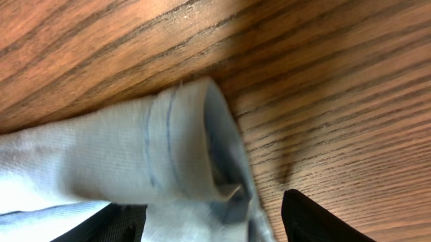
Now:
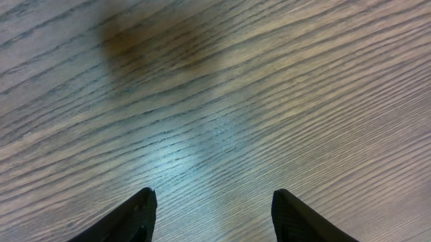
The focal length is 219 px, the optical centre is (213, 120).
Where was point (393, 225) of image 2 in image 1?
out of view
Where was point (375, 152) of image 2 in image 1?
[409, 214]
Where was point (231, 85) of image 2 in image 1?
[35, 78]
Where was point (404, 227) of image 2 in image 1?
out of view
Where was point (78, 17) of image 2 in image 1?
out of view
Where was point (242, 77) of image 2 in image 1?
[45, 65]
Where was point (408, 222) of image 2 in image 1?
out of view
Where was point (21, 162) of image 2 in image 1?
out of view
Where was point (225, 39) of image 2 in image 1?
out of view
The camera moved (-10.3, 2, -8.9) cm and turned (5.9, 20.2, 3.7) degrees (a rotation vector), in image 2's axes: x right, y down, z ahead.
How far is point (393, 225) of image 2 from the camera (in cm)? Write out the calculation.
In image 1: out of view, so can't triangulate
Estimated depth ~ 29.3 cm
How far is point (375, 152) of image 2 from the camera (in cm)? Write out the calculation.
In image 1: (409, 214)
Lens distortion: small
With the camera's turn undone = (409, 214) rotated by (-5.9, -20.2, -3.7) degrees = (310, 210)
Shift in x = 310 - 375 = -65 px
Pixels from centre = 310 - 213 = 97 px
Depth = (focal length * move right - pixels from centre * move ahead) / shift = (219 * (-10.3) - 97 * (-8.9)) / (-65) = (-2255.7 - (-863.3)) / (-65) = -1392.4 / (-65) = 21.4 cm
